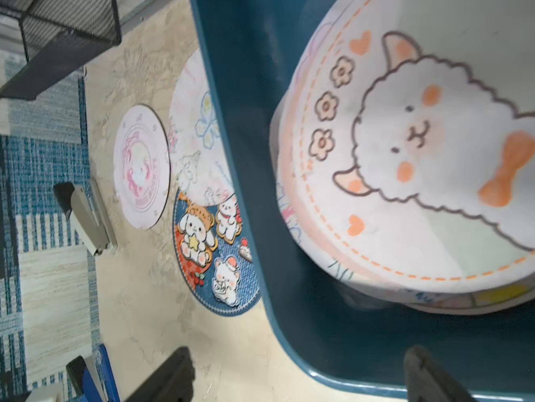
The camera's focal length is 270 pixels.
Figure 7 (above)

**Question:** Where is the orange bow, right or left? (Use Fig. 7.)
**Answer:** right

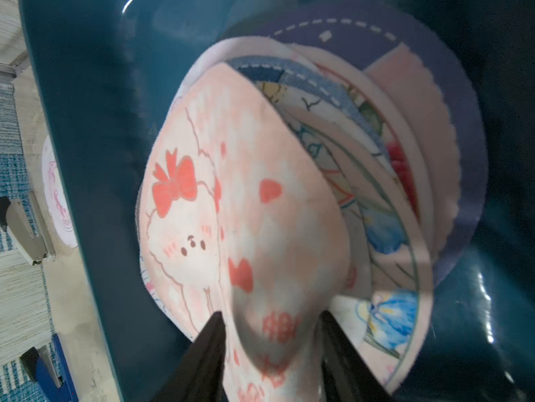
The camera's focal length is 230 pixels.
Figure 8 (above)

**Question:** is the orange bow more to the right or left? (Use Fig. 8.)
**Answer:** left

